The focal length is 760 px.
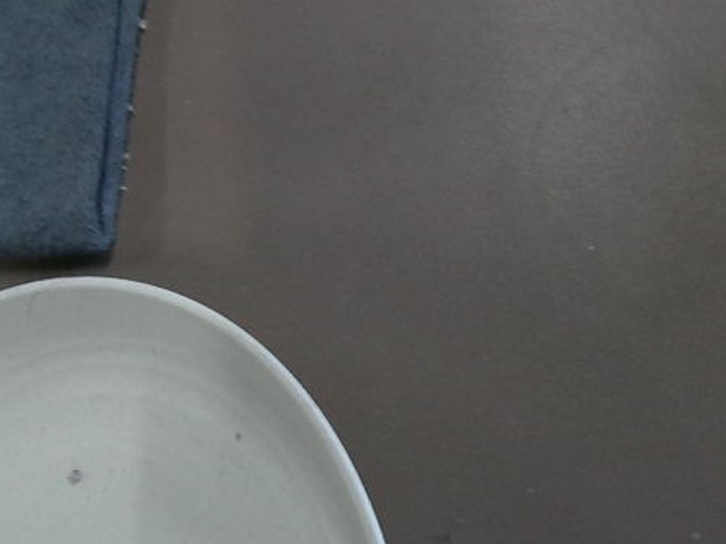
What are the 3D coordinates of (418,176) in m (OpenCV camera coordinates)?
(0.018, -0.031, 0.251)

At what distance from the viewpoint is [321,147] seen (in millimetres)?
262

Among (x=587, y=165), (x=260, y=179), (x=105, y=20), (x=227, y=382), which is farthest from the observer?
(x=105, y=20)

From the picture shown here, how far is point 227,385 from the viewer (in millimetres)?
208

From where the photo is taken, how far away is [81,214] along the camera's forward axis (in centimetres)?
26.3

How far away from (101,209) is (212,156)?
4.3cm

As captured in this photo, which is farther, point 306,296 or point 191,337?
point 306,296

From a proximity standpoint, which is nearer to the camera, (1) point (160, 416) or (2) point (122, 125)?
(1) point (160, 416)

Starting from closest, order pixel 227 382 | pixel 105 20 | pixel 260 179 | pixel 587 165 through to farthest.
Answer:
1. pixel 227 382
2. pixel 587 165
3. pixel 260 179
4. pixel 105 20

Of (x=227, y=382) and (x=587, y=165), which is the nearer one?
(x=227, y=382)

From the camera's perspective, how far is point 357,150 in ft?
0.849

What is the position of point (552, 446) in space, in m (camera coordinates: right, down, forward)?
(0.054, 0.050, 0.219)

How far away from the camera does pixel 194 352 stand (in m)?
0.209

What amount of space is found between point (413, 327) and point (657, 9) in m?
0.129

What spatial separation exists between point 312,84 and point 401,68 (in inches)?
1.25

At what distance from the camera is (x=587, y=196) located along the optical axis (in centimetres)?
23.6

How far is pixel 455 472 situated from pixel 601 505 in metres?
0.041

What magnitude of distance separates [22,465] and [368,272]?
11.9 cm

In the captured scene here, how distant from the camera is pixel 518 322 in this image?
231 mm

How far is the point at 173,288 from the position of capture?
25.9 centimetres

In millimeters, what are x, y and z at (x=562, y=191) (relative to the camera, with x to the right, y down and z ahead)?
(62, -25, 239)

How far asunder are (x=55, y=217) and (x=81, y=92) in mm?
49

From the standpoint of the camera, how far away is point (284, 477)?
201 millimetres
